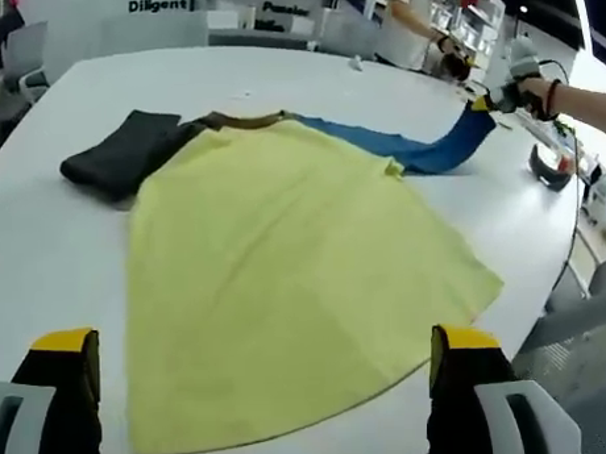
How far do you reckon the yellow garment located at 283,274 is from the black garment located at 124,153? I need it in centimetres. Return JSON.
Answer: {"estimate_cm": 22.0}
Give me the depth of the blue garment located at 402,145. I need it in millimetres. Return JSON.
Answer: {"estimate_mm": 476}
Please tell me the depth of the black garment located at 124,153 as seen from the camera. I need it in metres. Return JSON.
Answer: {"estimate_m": 0.257}
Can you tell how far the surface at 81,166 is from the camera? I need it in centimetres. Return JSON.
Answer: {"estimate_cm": 22.4}
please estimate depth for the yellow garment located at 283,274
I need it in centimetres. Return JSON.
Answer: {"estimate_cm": 22.5}
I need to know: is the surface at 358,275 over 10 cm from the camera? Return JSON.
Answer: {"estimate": true}
